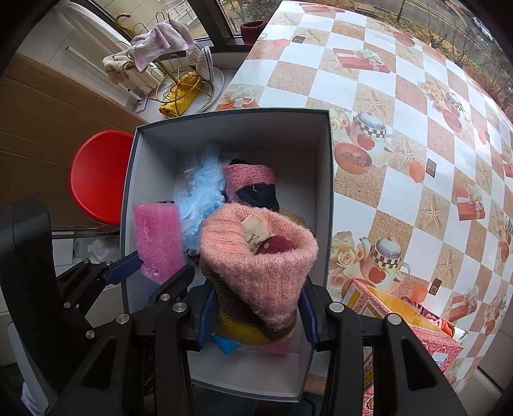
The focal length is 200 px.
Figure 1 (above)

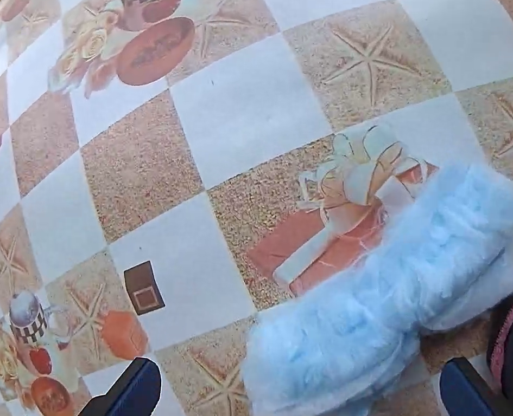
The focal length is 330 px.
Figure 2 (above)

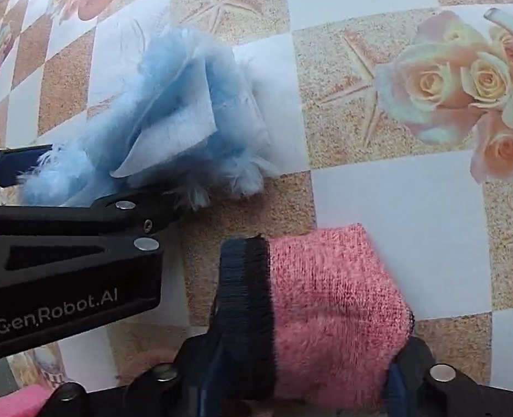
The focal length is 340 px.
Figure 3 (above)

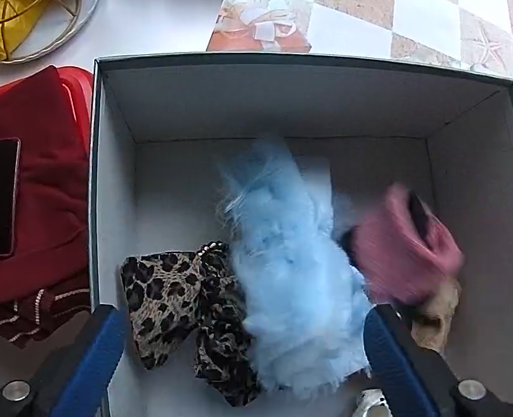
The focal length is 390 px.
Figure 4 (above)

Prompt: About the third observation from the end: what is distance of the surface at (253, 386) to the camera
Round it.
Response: roughly 11 centimeters

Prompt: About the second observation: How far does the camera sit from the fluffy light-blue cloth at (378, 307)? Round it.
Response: roughly 11 centimeters

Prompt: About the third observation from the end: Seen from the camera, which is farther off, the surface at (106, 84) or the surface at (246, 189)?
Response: the surface at (106, 84)

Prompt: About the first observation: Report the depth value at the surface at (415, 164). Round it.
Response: roughly 21 centimeters

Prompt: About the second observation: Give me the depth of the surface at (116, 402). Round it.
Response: roughly 8 centimeters

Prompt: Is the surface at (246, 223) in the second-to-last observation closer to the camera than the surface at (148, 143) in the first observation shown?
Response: yes

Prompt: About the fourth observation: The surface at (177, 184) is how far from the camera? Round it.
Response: roughly 23 centimeters

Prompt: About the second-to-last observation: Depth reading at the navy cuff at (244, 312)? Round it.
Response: roughly 9 centimeters

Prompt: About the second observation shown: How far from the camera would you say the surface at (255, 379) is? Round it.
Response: roughly 11 centimeters

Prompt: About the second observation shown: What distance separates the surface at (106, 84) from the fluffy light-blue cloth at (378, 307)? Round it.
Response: roughly 19 centimeters

